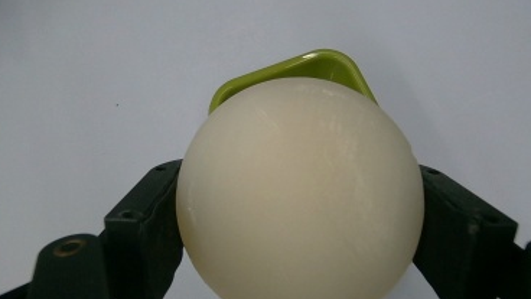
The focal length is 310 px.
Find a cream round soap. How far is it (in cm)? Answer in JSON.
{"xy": [300, 210], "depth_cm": 7.0}
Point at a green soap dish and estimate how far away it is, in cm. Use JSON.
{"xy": [323, 64], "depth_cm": 19.3}
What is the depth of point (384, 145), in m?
0.07
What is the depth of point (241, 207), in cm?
7.1
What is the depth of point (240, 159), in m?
0.07
